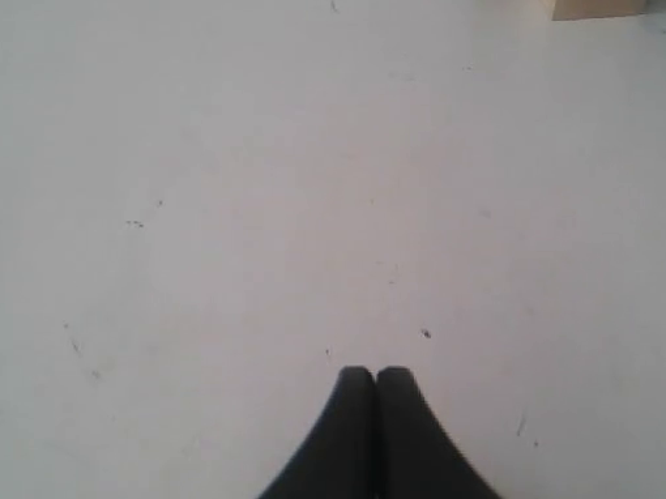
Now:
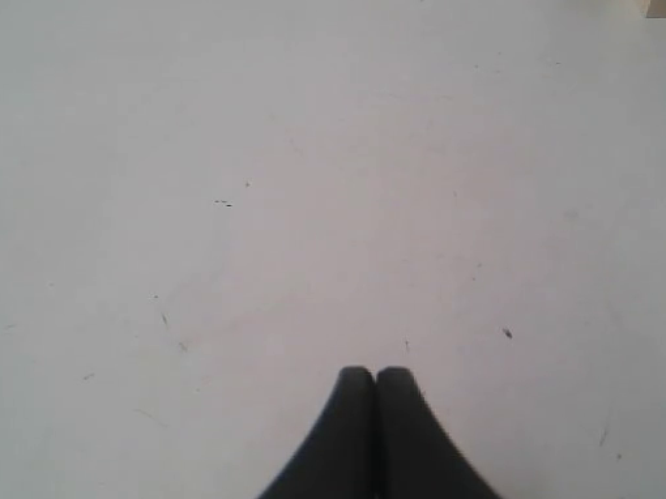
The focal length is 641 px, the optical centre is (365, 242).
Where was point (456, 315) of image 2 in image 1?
[376, 320]
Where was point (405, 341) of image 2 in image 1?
[326, 350]
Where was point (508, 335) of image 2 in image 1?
[427, 335]
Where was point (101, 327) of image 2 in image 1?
[7, 360]
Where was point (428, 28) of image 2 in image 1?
[344, 37]
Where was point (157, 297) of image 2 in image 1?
[67, 324]
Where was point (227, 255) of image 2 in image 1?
[142, 276]
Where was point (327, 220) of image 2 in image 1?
[245, 233]
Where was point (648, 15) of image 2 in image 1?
[554, 17]
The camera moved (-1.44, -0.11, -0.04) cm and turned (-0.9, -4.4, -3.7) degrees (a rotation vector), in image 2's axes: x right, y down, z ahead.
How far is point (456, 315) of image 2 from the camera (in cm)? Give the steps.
Same point in image 1: (376, 320)
Lens distortion: small
With the camera's turn undone = (376, 320) rotated by (0.9, 4.4, 3.7) degrees = (421, 312)
Shift in x = 421 - 456 = -35 px
Pixels from centre = 421 - 365 = 56 px
Depth = (focal length · move right - pixels from centre · move ahead) / shift = (641 · (-1.44) - 56 · (-0.04)) / (-35) = (-923.04 - (-2.24)) / (-35) = -920.8 / (-35) = 26.3 cm
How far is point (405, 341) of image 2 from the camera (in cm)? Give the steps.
Same point in image 1: (326, 350)
Lens distortion: small
With the camera's turn undone = (326, 350) rotated by (0.9, 4.4, 3.7) degrees = (369, 338)
Shift in x = 369 - 405 = -36 px
Pixels from centre = 369 - 365 = 4 px
Depth = (focal length · move right - pixels from centre · move ahead) / shift = (641 · (-1.44) - 4 · (-0.04)) / (-36) = (-923.04 - (-0.16)) / (-36) = -922.88 / (-36) = 25.6 cm
